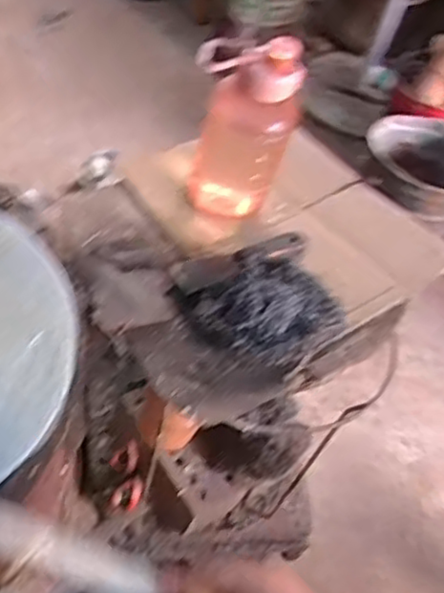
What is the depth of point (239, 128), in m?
0.809
